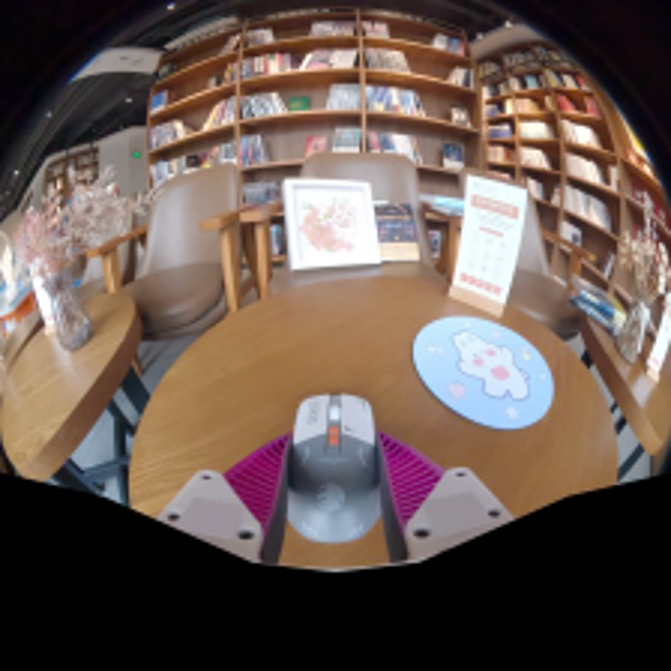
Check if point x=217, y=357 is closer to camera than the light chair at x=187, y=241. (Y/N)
Y

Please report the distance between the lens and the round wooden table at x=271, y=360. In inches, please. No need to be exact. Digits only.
12

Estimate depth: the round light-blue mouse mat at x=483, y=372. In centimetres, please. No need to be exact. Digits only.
27

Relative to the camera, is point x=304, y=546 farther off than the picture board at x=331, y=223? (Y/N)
N

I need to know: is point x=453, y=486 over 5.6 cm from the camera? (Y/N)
Y

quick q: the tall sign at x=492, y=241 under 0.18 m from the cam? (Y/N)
N

